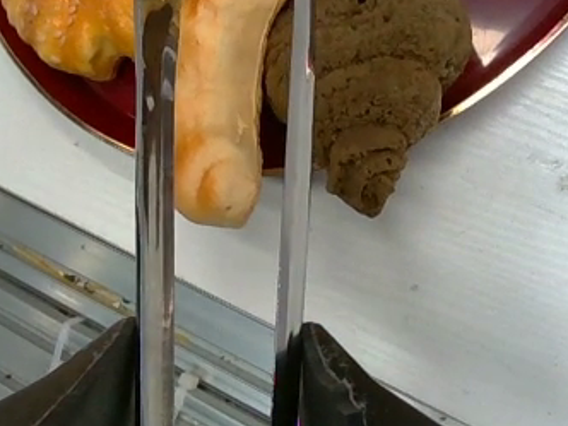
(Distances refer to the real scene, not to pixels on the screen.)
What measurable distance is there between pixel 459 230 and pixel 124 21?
15.4 cm

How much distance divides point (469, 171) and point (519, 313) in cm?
5.7

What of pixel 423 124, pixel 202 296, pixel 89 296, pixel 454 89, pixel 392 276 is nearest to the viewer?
pixel 423 124

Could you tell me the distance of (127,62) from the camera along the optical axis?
29.9 cm

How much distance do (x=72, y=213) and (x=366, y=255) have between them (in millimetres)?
146

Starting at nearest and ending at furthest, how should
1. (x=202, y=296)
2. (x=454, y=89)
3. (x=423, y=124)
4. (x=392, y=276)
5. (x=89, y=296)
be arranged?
(x=423, y=124)
(x=454, y=89)
(x=392, y=276)
(x=202, y=296)
(x=89, y=296)

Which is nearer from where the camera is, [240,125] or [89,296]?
[240,125]

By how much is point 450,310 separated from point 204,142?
0.391ft

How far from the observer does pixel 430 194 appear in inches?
10.49

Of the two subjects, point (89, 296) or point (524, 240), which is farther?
point (89, 296)

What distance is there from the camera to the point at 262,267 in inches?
11.47

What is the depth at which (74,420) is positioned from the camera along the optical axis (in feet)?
0.29

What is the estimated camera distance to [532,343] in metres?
0.26

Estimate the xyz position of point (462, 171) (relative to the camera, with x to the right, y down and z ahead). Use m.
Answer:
(0.068, -0.015, 0.262)

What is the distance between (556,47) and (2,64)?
0.25m

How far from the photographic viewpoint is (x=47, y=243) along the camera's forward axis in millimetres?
344

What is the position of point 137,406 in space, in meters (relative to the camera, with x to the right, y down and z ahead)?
(-0.027, 0.036, 0.121)

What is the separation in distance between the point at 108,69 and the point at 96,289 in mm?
110

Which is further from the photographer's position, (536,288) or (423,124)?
(536,288)

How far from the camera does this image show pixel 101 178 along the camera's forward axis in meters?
0.32

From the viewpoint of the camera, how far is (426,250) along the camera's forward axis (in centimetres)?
26.7

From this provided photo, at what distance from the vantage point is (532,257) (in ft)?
0.83

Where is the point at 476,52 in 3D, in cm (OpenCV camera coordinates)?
(6.9, -5.8, 25.1)
